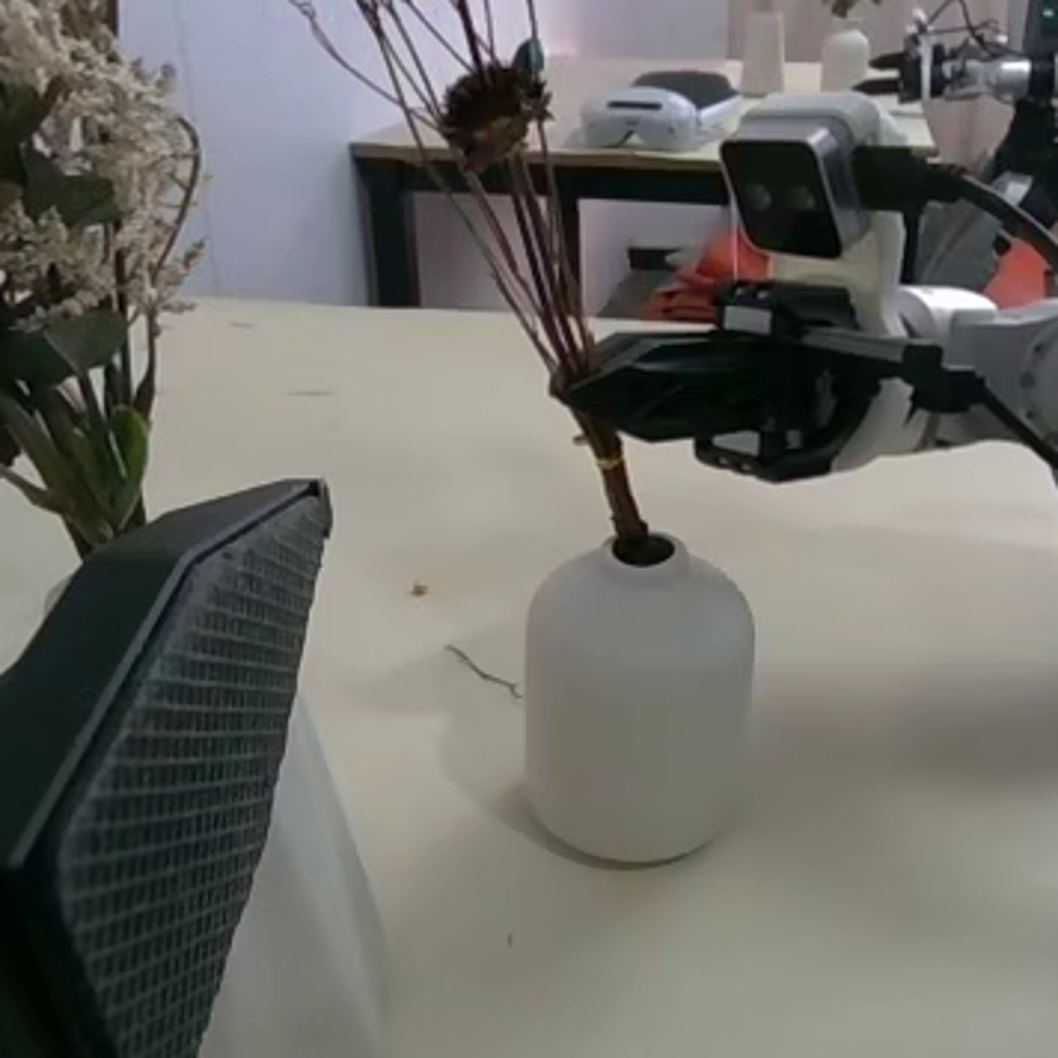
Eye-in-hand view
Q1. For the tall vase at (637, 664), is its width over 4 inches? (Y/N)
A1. N.

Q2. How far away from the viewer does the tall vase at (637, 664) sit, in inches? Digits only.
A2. 13.4

